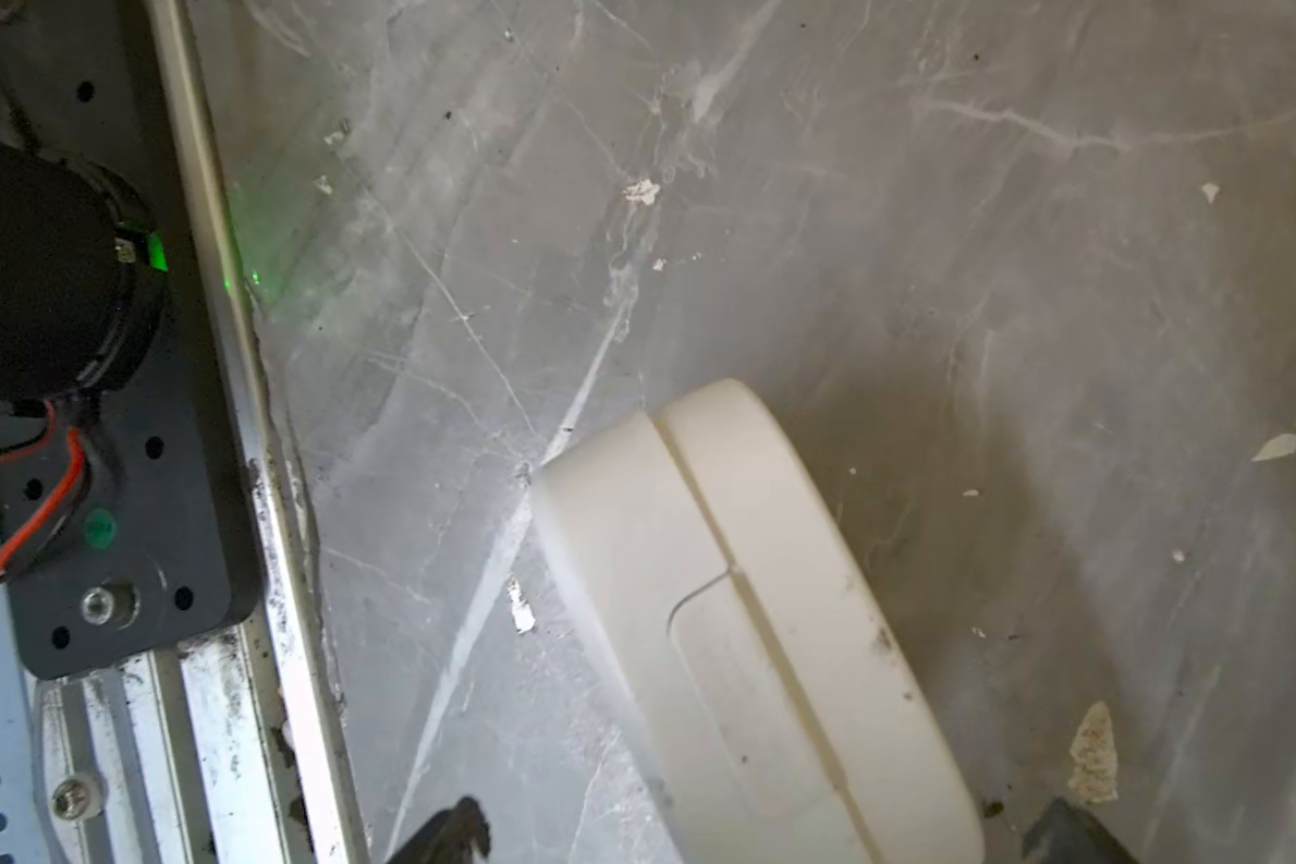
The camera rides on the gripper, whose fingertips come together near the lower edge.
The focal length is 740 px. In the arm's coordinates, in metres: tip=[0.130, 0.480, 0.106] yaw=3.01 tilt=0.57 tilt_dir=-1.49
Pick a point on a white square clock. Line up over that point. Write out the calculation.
White square clock: at (753, 658)
Spot straight below the gripper: (765, 797)
Gap right in the picture ≈ -0.002 m
Gap up in the picture ≈ 0.019 m
Picture right, in the arm's axes = (cos(yaw), sin(yaw)) = (cos(3.01), sin(3.01)) = (-0.991, 0.131)
Picture up, in the arm's axes = (-sin(yaw), cos(yaw)) = (-0.131, -0.991)
Move = gap right × picture right + gap up × picture up = -0.002 × (-0.991, 0.131) + 0.019 × (-0.131, -0.991) = (-0.001, -0.019) m
New position = tip + move = (0.130, 0.480) + (-0.001, -0.019) = (0.129, 0.461) m
Distance to move = √((-0.001)² + (-0.019)²) = 0.019 m
Already lined up (within 0.02 m)? 0.019 < 0.02, so yes
